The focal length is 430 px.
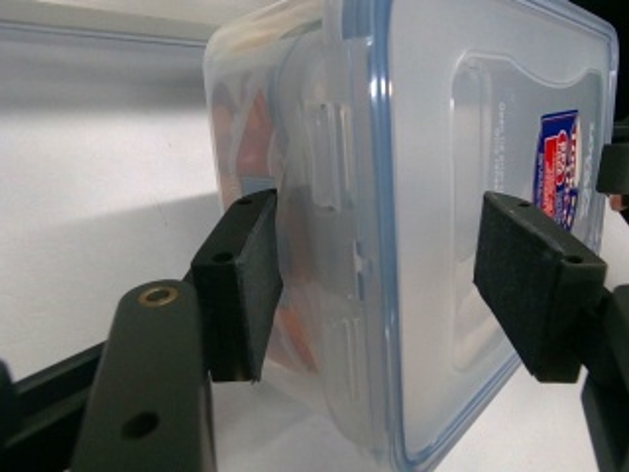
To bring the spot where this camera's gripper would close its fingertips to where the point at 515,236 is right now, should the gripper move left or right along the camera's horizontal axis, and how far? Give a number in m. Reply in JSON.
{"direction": "right", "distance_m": 0.029}

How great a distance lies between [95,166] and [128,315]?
106 millimetres

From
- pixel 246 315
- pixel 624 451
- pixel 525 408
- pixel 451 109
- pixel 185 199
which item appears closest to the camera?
pixel 624 451

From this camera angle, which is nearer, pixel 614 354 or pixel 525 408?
pixel 614 354

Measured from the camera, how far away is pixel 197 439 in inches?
1.94

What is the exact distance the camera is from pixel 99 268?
0.462 ft

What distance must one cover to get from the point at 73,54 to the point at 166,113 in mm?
40

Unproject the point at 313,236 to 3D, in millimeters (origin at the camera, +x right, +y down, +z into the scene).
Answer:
(0, 0, 108)

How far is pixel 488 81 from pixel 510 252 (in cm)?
5.8

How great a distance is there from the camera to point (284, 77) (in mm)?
107

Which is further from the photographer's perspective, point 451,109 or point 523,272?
point 451,109

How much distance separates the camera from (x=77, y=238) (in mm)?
142

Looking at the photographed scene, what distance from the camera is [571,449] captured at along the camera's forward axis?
217 millimetres

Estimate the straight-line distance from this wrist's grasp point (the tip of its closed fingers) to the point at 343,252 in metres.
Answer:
0.013

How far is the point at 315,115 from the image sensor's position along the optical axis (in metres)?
0.099

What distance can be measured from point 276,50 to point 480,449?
0.594ft

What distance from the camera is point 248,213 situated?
9.8 cm

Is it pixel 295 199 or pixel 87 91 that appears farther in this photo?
pixel 87 91

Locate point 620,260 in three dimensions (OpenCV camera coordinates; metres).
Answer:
(0.283, 0.023, 0.369)

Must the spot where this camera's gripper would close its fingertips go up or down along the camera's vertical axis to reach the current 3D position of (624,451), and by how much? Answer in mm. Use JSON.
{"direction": "down", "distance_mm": 36}

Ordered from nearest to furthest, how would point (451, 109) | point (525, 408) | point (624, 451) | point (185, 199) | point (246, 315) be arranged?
point (624, 451) → point (246, 315) → point (451, 109) → point (185, 199) → point (525, 408)

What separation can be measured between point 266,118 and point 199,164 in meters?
0.072

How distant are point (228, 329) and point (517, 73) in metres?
0.124

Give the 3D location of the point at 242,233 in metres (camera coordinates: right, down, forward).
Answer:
(-0.014, -0.001, 0.089)

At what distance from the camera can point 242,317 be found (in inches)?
3.14

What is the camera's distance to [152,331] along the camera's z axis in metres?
0.068

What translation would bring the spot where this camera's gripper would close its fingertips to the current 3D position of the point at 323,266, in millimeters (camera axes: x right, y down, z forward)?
(-12, 12, 1)
